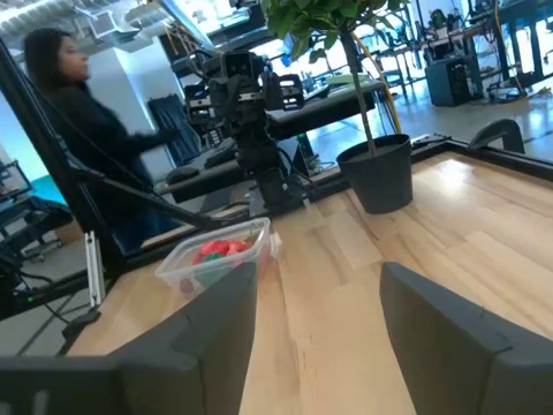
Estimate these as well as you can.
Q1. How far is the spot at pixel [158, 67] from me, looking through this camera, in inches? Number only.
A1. 200.9

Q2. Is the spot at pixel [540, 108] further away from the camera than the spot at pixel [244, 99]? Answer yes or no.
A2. yes

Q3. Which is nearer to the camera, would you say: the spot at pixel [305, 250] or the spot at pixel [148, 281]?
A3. spot at pixel [305, 250]

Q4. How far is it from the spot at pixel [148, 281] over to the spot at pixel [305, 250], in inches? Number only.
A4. 12.4

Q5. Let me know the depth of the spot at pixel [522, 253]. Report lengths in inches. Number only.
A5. 14.9

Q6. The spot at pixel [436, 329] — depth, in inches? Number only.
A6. 2.9

